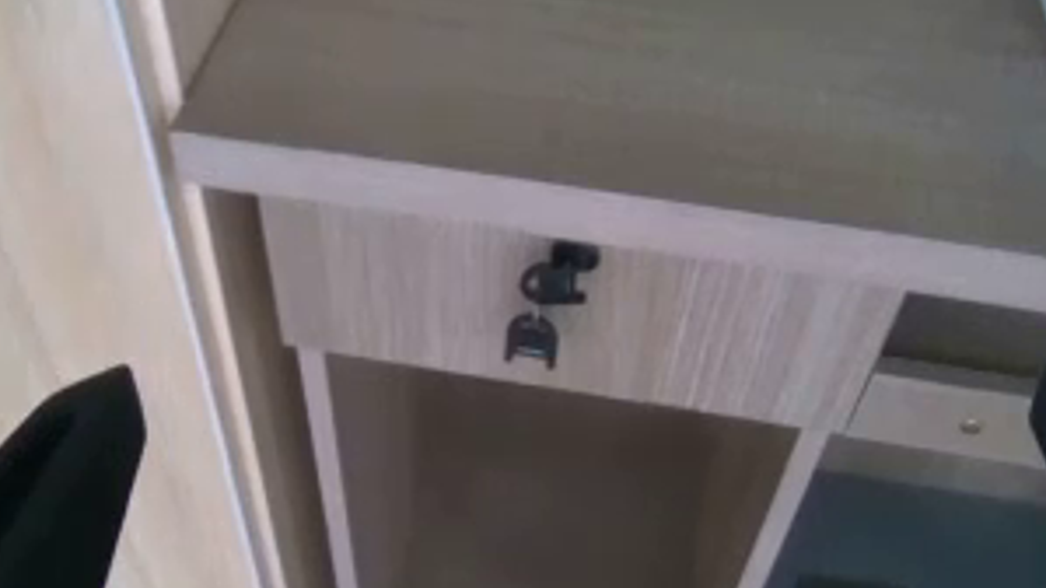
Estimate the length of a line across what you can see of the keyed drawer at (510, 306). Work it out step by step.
Actual size ~ 28.1 cm
Opposite edges: (275, 270), (860, 360)
Size in pixels = sqrt((860 - 275)**2 + (360 - 270)**2) = 592 px
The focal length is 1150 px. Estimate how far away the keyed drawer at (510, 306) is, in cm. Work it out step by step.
Distance from the camera = focal length * actual size / size in pixels = 1150 * 28.1 / 592 = 54.6 cm
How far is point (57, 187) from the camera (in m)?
0.52
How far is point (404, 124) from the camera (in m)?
0.49
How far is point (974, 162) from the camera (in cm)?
48.2
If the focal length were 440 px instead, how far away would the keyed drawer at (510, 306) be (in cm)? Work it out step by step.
Distance from the camera = focal length * actual size / size in pixels = 440 * 28.1 / 592 = 20.9 cm
